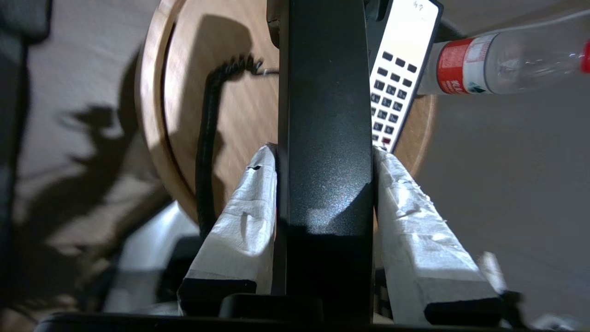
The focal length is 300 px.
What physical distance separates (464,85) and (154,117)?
333 millimetres

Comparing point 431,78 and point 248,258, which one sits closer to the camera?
point 248,258

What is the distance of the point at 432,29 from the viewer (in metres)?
0.358

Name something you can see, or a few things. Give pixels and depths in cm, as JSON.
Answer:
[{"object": "phone handset", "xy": [325, 138], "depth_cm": 9.7}]

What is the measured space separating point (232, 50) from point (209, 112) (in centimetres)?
7.0

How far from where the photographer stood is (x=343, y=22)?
0.106 meters

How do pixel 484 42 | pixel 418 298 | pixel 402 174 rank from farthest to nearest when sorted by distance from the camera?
1. pixel 484 42
2. pixel 402 174
3. pixel 418 298

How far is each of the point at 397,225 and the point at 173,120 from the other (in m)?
0.264

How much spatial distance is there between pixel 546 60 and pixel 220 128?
0.327 metres

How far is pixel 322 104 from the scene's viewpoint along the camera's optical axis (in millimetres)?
99

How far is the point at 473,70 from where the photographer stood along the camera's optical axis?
32.9 centimetres

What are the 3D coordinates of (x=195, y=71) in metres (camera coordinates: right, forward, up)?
(-0.099, 0.294, 0.096)

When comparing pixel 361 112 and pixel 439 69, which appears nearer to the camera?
pixel 361 112

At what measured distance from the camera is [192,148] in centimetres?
30.5

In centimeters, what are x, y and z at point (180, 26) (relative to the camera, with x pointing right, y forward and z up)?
(-10.8, 27.8, 13.4)

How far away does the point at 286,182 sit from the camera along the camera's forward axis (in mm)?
95

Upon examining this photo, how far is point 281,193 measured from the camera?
0.316ft

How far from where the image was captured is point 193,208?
0.305 meters
